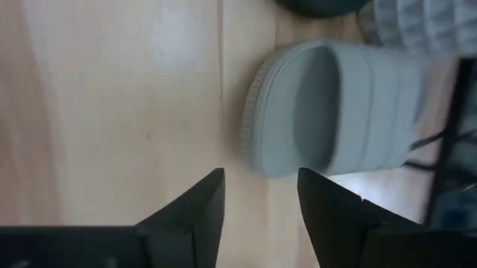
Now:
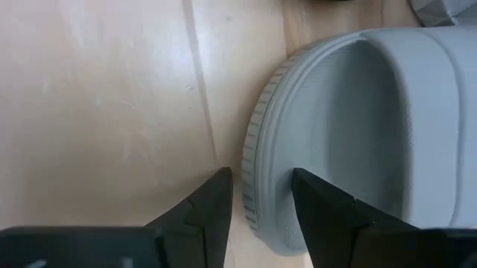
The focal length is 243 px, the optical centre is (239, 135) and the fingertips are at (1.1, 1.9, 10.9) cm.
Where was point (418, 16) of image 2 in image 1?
[366, 35]
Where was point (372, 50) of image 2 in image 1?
[328, 53]
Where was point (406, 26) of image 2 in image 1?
[354, 41]
